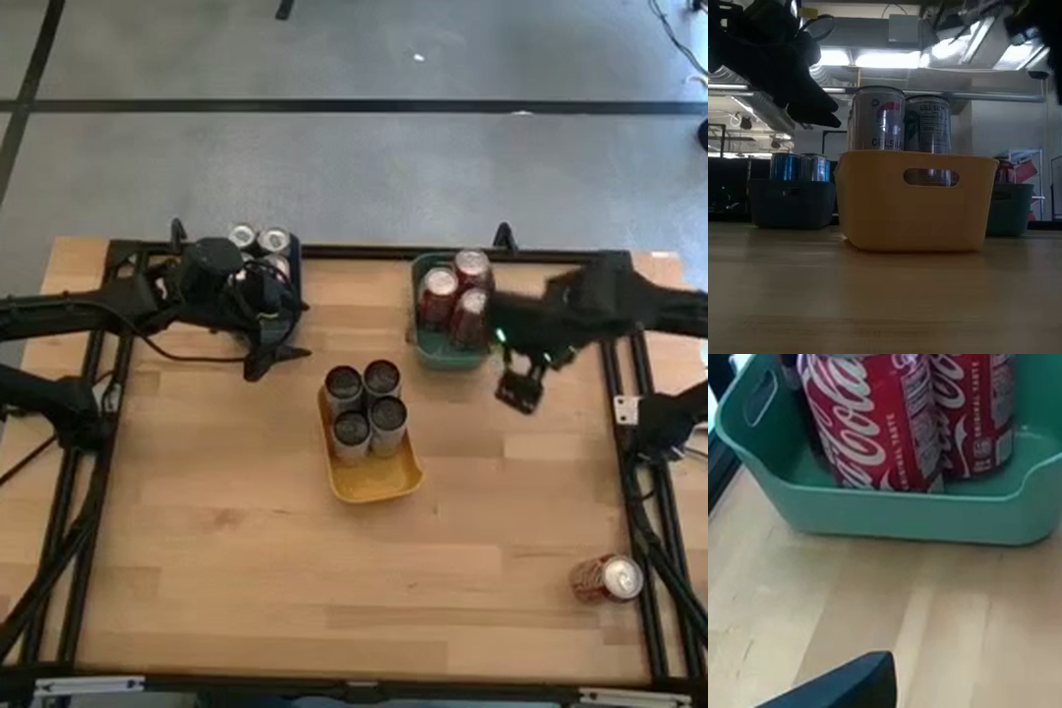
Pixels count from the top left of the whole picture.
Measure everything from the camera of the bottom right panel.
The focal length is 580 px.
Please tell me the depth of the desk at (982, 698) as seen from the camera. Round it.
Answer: 11 inches from the camera.
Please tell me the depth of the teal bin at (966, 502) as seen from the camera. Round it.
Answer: 13 inches from the camera.
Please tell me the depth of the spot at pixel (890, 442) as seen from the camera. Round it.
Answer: 13 inches from the camera.
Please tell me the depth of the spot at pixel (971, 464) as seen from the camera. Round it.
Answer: 15 inches from the camera.
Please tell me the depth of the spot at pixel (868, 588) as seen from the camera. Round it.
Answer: 14 inches from the camera.
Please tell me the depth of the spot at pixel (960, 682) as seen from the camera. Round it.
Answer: 12 inches from the camera.
